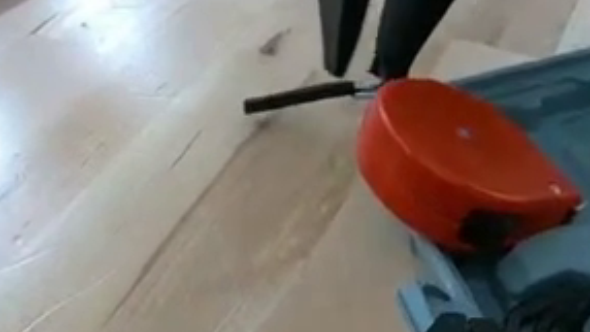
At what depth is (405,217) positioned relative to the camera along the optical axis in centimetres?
18.8

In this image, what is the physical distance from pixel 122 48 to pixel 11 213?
0.107 m

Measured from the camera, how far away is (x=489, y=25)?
30.4 centimetres

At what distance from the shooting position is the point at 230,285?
0.760ft

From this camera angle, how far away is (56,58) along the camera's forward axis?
338 mm

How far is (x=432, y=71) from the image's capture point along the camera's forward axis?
11.21 inches

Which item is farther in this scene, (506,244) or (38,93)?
(38,93)

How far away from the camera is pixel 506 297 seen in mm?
181

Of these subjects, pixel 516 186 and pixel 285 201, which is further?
pixel 285 201

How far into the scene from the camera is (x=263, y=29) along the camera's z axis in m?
0.345

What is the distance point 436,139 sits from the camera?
0.190 metres

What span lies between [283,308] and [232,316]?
0.017 meters

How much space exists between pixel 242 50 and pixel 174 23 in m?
0.044

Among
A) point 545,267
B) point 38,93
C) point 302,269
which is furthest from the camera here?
point 38,93

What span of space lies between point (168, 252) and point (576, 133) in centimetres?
15.4

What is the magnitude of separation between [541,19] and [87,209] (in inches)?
8.38

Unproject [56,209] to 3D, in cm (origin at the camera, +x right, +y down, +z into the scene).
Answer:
(-8.8, 1.7, 26.6)

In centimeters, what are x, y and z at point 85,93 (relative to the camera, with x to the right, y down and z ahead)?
(-9.0, -3.1, 31.7)

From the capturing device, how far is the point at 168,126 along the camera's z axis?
0.970 feet

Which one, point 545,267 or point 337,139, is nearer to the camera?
point 545,267

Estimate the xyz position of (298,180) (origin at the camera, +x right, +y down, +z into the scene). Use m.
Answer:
(0.002, 0.006, 0.266)

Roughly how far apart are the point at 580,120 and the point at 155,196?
164 mm

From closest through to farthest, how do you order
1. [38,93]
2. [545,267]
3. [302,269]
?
[545,267] → [302,269] → [38,93]
